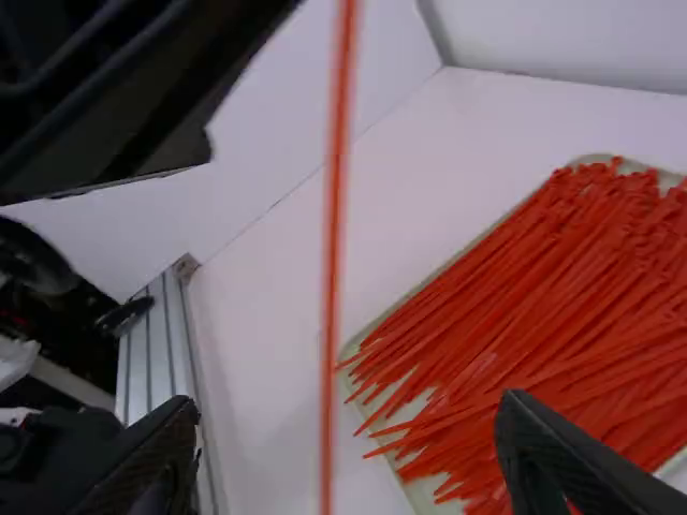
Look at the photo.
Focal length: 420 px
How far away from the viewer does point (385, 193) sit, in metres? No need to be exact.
0.64 metres
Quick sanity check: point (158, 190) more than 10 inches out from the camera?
Yes
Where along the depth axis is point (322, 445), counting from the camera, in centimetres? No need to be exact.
41 centimetres
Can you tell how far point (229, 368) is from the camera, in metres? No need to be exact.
0.56 metres
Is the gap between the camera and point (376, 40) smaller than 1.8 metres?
Yes
